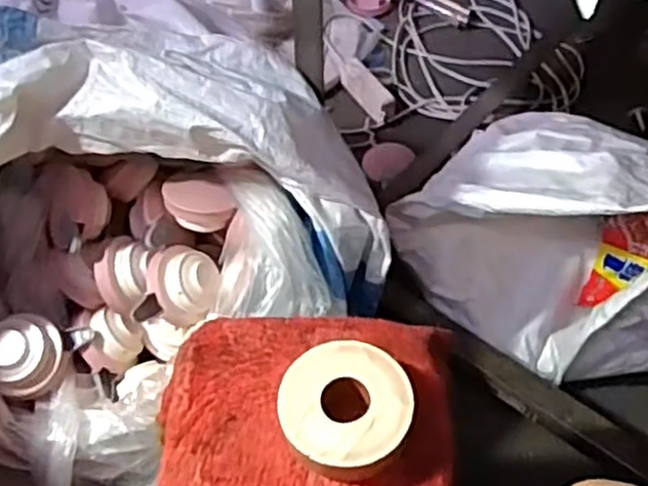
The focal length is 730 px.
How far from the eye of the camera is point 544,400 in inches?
34.70

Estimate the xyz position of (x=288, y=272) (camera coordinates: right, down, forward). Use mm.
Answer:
(-35, 29, 733)

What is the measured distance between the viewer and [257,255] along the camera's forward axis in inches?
28.94

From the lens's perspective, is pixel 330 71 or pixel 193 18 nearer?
pixel 193 18

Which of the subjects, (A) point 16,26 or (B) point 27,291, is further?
(B) point 27,291

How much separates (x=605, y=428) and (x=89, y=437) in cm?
57.6

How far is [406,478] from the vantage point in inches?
21.40

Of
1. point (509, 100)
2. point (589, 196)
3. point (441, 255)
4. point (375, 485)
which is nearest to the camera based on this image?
point (375, 485)

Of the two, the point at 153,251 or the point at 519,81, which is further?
the point at 519,81

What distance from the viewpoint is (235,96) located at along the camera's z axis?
2.206 feet

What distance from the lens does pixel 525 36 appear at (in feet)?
4.488

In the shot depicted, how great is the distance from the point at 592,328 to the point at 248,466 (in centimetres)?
49.4

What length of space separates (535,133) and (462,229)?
0.159 metres

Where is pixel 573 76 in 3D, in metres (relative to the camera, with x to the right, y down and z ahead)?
(0.450, -0.300, 1.331)

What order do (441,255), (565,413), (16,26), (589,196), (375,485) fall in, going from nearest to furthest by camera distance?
1. (375,485)
2. (16,26)
3. (589,196)
4. (565,413)
5. (441,255)

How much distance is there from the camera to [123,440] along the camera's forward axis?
70.5 centimetres

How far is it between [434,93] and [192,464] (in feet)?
3.114

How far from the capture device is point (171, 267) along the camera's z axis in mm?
745

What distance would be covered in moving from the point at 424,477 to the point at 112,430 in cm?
32.3

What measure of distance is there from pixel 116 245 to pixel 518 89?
32.49 inches

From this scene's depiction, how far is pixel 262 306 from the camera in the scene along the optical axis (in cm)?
71.5

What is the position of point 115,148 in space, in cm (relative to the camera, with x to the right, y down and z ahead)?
(-20.3, -9.2, 71.3)

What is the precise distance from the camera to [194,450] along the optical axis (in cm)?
55.3
